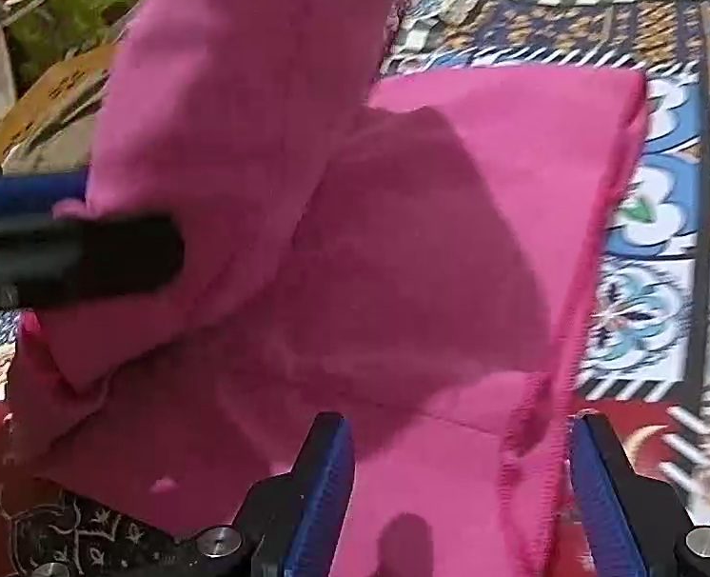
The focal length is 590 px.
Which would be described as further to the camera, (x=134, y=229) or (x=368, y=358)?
(x=368, y=358)

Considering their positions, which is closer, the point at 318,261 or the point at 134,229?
the point at 134,229

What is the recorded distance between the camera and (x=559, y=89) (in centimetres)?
27.0

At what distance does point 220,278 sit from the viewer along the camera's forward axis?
0.453 ft

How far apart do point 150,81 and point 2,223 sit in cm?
4.3

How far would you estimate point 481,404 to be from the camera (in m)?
0.170

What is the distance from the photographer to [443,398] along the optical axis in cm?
17.3

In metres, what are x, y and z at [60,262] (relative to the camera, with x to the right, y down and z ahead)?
(-0.057, -0.005, 0.103)

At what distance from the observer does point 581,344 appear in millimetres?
195

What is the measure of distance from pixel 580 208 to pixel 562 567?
0.455 feet

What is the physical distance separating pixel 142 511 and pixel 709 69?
0.333 metres

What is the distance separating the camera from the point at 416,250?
0.215 meters

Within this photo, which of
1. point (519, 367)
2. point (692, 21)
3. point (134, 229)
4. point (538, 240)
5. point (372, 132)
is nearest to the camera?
point (134, 229)

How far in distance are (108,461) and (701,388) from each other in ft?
0.626

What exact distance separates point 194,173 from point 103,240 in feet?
0.080

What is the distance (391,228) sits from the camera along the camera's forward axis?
22.4cm

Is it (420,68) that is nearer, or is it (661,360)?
(661,360)

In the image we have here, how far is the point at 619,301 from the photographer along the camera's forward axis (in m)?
0.211

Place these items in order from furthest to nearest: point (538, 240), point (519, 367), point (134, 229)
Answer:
point (538, 240)
point (519, 367)
point (134, 229)

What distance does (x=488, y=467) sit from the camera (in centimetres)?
15.9

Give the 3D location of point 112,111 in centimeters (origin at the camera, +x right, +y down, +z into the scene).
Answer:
(-5.4, -3.7, 11.7)

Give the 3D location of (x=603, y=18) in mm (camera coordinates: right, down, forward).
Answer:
(170, -195, 360)

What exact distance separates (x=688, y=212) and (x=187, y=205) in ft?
0.684
